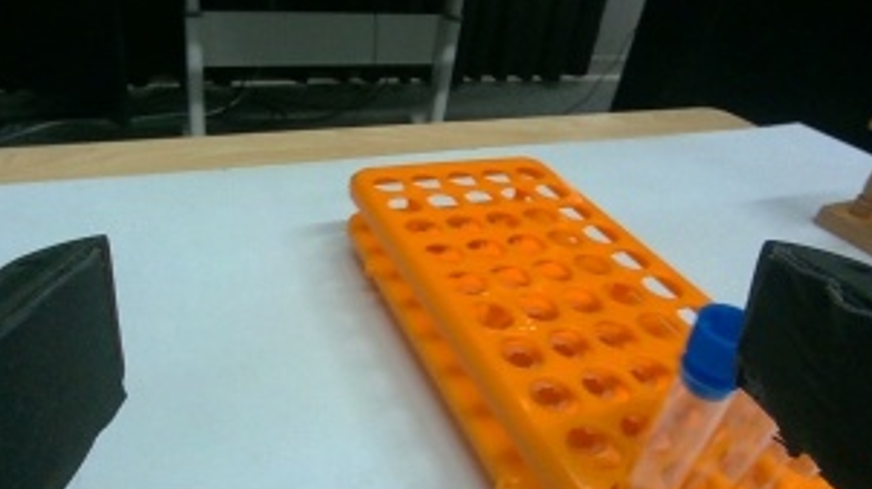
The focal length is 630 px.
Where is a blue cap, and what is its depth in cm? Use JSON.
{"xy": [708, 366], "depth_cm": 14.5}
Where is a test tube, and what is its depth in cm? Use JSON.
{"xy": [693, 406], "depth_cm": 15.7}
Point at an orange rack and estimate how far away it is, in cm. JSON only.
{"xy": [546, 313], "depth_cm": 27.0}
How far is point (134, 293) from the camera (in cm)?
31.5
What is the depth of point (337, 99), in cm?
221.6
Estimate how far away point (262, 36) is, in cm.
172.7
